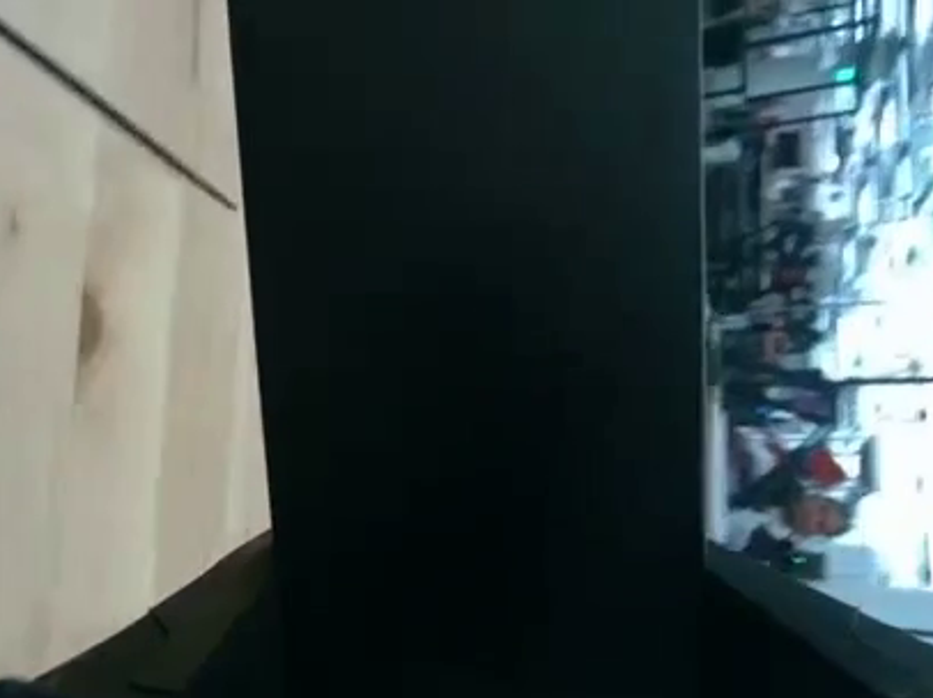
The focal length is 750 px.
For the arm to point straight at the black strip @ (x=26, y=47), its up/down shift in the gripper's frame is 0.09m up.
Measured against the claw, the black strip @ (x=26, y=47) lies left.
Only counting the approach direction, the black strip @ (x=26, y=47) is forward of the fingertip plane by 0.18m.
